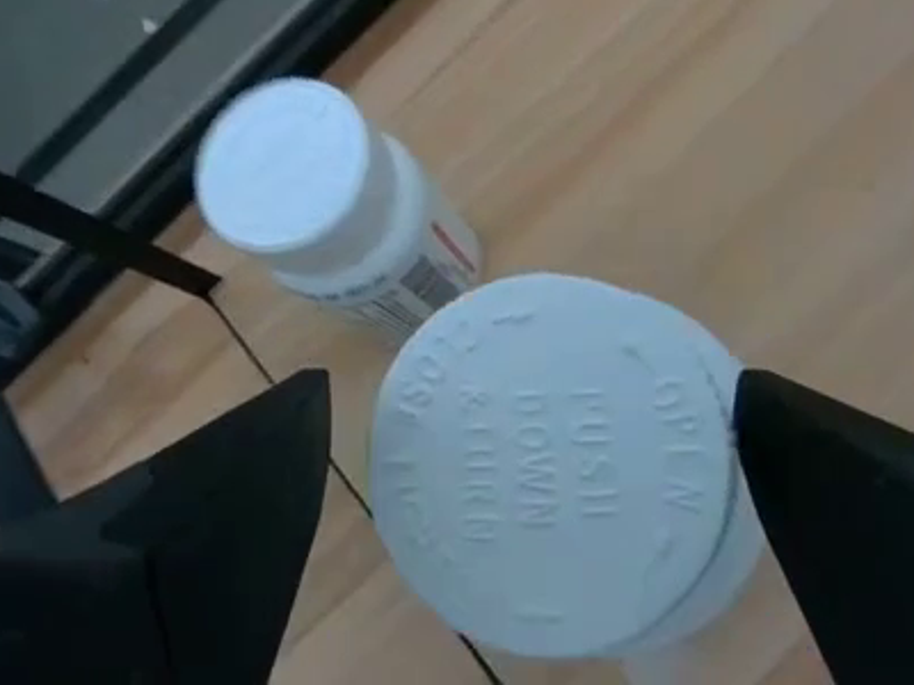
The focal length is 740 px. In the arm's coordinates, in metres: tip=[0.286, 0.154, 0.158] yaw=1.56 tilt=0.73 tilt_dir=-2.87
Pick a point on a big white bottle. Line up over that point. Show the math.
Big white bottle: at (556, 469)
Where the gripper would land: (547, 409)
Error right in the image ≈ 0.002 m
Error up in the image ≈ -0.010 m
Image right, in the arm's axes = (cos(yaw), sin(yaw)) = (cos(1.56), sin(1.56)) = (0.011, 1.000)
Image up, in the arm's axes = (-sin(yaw), cos(yaw)) = (-1.000, 0.011)
Move = error right × image right + error up × image up = 0.002 × (0.011, 1.000) + (-0.010) × (-1.000, 0.011) = (0.010, 0.002) m
Goal = tip + move = (0.286, 0.154) + (0.010, 0.002) = (0.296, 0.156) m
Length of the move = √(0.010² + 0.002²) = 0.010 m
Lined up before the move (within 0.02 m)? 0.010 < 0.02, so yes
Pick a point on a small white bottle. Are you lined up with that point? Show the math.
Small white bottle: at (314, 195)
Where the gripper would land: (547, 409)
Error right in the image ≈ -0.055 m
Error up in the image ≈ 0.054 m
Image right, in the arm's axes = (cos(yaw), sin(yaw)) = (cos(1.56), sin(1.56)) = (0.011, 1.000)
Image up, in the arm's axes = (-sin(yaw), cos(yaw)) = (-1.000, 0.011)
Move = error right × image right + error up × image up = -0.055 × (0.011, 1.000) + 0.054 × (-1.000, 0.011) = (-0.055, -0.054) m
Goal = tip + move = (0.286, 0.154) + (-0.055, -0.054) = (0.231, 0.100) m
Length of the move = √((-0.055)² + (-0.054)²) = 0.077 m
Lined up (within 0.02 m)? 0.077 ≥ 0.02, so no
